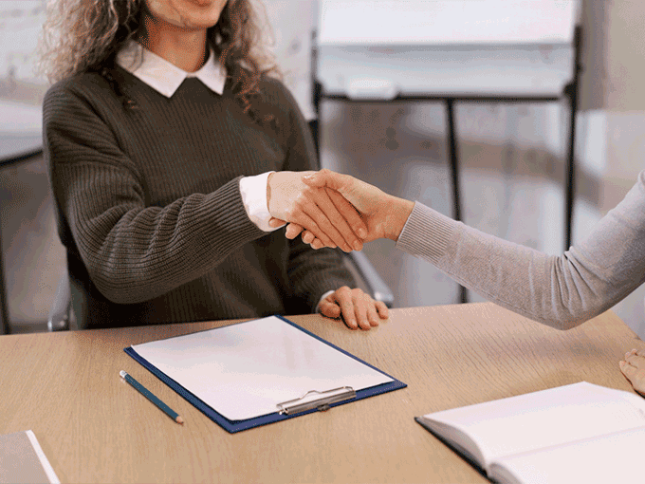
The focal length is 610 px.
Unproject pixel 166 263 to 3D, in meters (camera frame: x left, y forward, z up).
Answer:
(0.24, 0.94, -0.03)

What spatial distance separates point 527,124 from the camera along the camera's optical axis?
237 centimetres

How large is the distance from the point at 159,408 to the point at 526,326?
58 centimetres

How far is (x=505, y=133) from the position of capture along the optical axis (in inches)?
93.4

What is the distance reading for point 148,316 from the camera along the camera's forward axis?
1175mm

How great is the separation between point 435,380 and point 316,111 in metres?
1.42

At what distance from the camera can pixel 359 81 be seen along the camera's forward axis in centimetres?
200

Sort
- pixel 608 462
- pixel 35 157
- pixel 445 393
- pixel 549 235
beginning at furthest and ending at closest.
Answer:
pixel 549 235 → pixel 35 157 → pixel 445 393 → pixel 608 462

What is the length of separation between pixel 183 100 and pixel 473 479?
3.16ft

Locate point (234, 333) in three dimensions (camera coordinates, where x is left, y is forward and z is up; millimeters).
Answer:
(131, 905, -136)

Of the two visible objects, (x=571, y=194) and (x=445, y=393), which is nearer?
(x=445, y=393)

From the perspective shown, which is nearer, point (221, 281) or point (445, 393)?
point (445, 393)

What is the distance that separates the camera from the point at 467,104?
234 centimetres

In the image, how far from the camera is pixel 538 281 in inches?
37.2

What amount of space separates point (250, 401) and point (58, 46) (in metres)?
0.98

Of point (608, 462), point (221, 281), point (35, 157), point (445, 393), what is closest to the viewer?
point (608, 462)

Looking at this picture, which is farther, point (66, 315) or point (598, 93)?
point (598, 93)

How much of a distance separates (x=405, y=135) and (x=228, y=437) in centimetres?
187

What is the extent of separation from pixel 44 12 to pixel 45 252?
2.54 feet

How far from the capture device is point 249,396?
701 millimetres

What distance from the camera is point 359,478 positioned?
56 centimetres

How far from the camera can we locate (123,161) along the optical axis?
1.11m

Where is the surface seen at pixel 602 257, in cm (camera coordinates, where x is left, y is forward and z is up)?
(-43, 93, -2)
